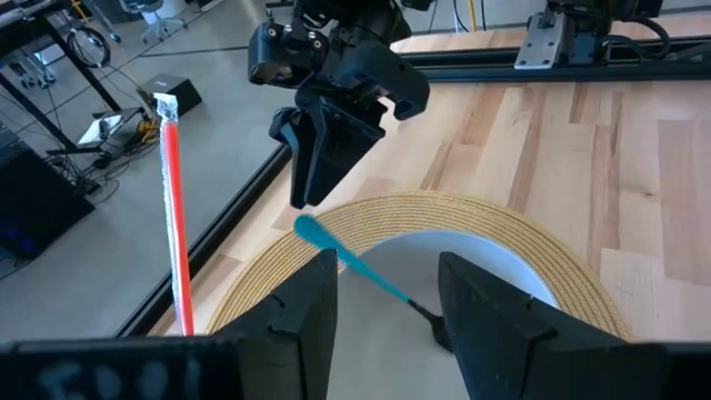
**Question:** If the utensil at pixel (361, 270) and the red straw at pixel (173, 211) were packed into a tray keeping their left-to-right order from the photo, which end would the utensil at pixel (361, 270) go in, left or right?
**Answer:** right

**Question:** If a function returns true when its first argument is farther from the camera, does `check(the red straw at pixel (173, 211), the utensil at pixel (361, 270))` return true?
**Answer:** no

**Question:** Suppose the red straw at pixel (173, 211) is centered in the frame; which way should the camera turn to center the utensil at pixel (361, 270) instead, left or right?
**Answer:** right

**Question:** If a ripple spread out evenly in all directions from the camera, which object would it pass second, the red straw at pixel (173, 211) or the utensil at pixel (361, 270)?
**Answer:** the utensil

